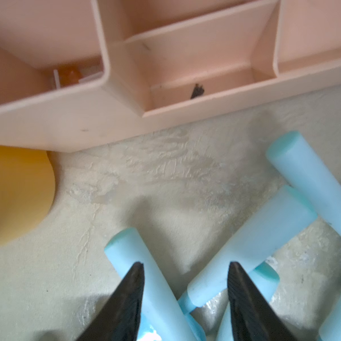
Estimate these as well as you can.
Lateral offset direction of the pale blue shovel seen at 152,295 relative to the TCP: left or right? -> Left.
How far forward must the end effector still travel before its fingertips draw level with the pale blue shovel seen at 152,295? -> Around 0.019 m.
